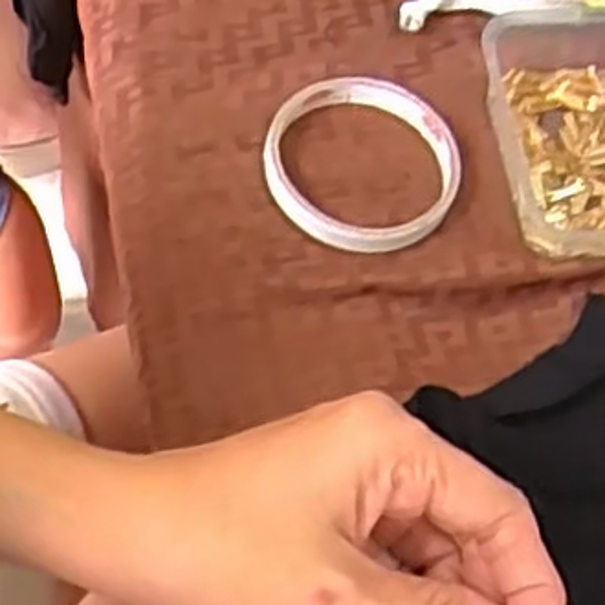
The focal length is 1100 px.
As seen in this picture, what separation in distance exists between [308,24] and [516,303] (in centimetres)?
16.4

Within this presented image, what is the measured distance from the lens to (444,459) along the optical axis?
0.298 metres

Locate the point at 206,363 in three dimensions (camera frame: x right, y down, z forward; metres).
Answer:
(-0.040, 0.026, 0.454)

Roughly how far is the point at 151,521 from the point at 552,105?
0.326 meters

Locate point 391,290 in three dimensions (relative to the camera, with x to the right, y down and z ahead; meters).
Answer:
(0.037, -0.004, 0.471)

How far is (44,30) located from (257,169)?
24.5 centimetres

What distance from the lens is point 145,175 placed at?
48.4 cm

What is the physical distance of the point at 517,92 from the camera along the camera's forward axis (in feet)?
1.723

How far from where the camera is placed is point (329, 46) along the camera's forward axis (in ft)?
1.733

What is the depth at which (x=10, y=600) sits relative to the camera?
53.8cm

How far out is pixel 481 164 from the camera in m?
0.512

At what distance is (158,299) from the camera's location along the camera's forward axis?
45.8 cm

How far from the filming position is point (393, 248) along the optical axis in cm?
47.7

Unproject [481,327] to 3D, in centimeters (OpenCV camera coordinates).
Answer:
(7.6, 1.1, 48.4)

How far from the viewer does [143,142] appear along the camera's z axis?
48.9cm

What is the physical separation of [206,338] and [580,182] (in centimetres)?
18.7

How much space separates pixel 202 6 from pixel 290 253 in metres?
0.137

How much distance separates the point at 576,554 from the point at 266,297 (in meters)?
0.159
